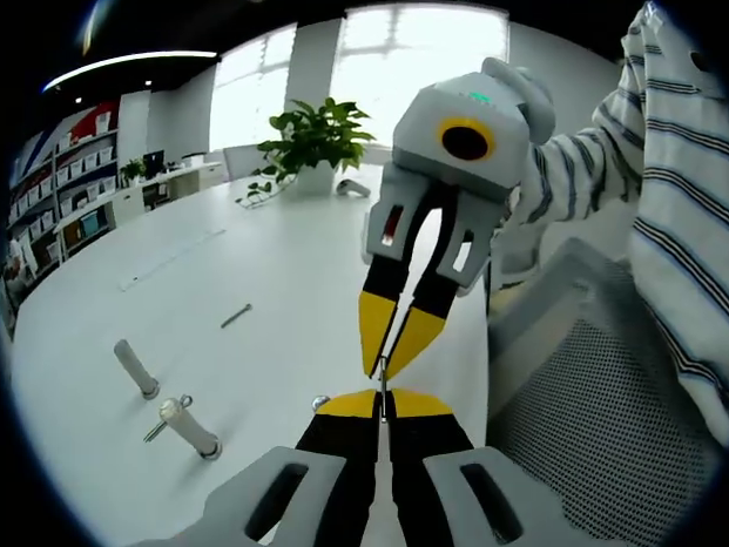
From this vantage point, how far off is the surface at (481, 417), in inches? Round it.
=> About 7 inches from the camera.
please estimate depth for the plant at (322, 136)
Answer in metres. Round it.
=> It's about 0.73 metres away.
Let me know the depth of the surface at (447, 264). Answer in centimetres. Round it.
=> The camera is 14 centimetres from the surface at (447, 264).
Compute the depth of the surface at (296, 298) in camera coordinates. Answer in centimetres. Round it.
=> The depth is 33 centimetres.
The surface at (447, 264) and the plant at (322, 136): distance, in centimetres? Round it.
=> 77 centimetres or so.
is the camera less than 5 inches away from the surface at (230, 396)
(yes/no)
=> No
